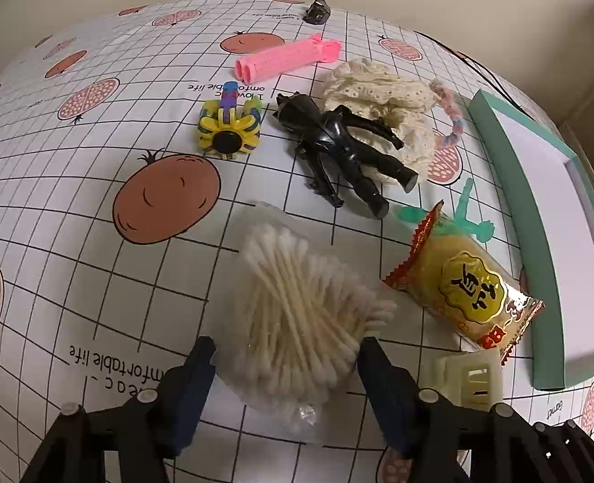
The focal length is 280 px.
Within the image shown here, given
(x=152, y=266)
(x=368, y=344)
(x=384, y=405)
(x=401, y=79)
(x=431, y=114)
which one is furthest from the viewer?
(x=431, y=114)

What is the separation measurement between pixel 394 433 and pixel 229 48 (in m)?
0.331

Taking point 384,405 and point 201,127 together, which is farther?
point 201,127

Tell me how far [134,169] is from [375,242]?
162mm

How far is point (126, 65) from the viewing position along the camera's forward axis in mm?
220

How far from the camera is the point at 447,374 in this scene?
4.40 inches

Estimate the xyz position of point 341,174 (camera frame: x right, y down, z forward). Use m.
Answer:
(0.028, -0.043, 0.173)

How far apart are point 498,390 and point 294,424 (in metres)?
0.102

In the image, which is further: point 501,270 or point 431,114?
point 431,114

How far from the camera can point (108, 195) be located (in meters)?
0.149

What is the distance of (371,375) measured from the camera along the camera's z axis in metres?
0.093

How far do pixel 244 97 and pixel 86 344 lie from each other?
0.205 metres

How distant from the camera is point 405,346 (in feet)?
0.438

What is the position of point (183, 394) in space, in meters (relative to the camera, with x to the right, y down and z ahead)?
(-0.035, 0.047, 0.071)

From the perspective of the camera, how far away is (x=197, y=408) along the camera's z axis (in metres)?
0.078

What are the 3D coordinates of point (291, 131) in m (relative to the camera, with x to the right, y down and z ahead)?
(-0.003, -0.077, 0.184)

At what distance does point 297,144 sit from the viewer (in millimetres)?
182

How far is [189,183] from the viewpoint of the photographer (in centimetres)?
15.9

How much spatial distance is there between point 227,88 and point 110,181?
0.321ft

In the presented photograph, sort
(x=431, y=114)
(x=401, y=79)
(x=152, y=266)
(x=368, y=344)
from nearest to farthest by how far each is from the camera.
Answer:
1. (x=368, y=344)
2. (x=152, y=266)
3. (x=401, y=79)
4. (x=431, y=114)

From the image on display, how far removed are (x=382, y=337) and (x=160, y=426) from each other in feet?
0.369

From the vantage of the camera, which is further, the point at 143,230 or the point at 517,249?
the point at 517,249

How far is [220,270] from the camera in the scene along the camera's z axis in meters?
0.138
